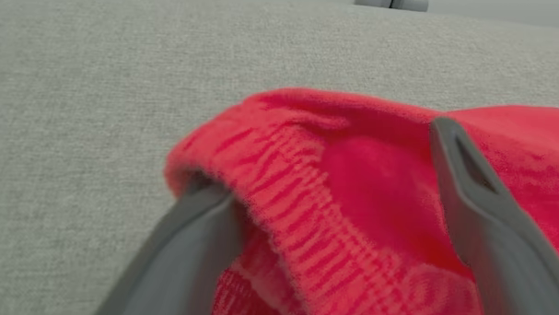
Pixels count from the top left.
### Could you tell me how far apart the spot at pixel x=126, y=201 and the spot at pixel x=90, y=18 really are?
About 5.7 inches, straight-line.

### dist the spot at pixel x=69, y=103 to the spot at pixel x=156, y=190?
The distance is about 2.6 inches.

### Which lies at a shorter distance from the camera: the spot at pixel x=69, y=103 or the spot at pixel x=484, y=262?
The spot at pixel x=484, y=262 is closer.

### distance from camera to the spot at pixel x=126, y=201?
7.2 inches.

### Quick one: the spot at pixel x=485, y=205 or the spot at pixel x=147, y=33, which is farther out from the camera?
I'd go with the spot at pixel x=147, y=33.

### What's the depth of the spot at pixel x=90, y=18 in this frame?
About 10.9 inches.

